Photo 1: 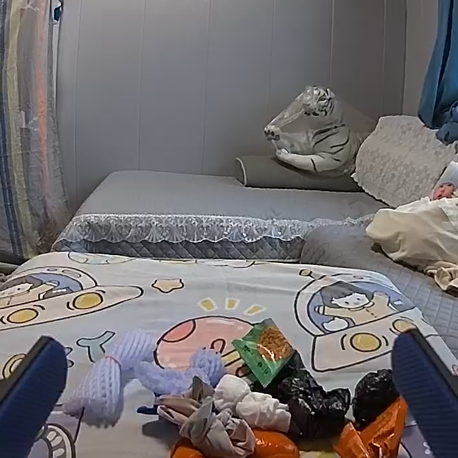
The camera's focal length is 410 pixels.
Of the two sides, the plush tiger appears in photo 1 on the right.
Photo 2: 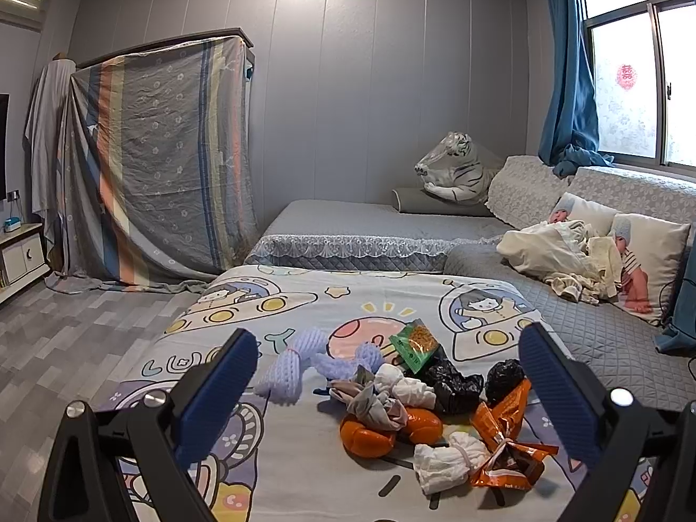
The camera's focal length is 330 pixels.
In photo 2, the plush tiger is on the right.
